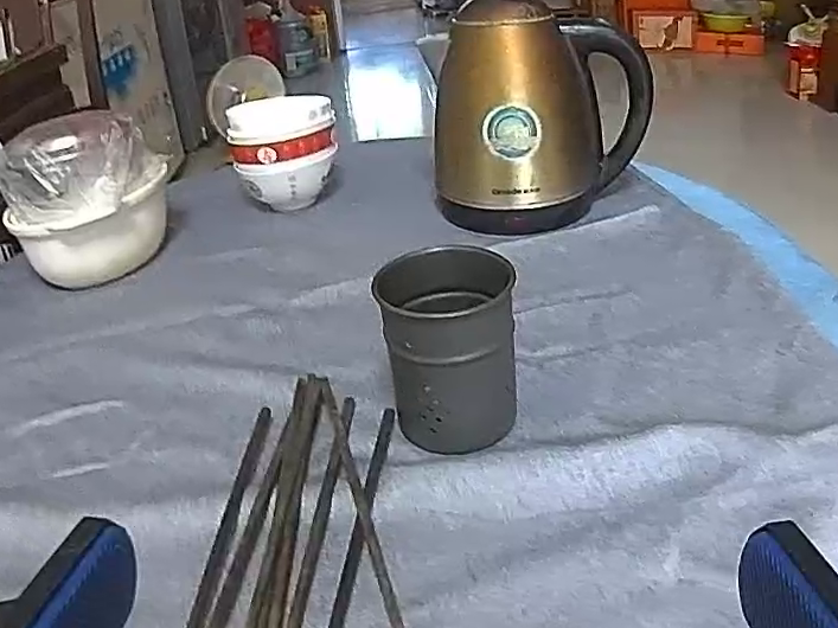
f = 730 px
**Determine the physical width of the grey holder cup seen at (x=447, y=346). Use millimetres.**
71 millimetres

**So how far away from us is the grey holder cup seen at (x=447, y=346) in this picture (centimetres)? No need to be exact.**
39 centimetres

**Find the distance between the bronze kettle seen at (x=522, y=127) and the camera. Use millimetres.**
624 millimetres

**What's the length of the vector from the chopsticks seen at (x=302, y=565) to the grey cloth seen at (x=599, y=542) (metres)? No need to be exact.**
0.15 metres

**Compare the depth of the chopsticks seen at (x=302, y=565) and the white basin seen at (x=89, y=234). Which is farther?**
The white basin

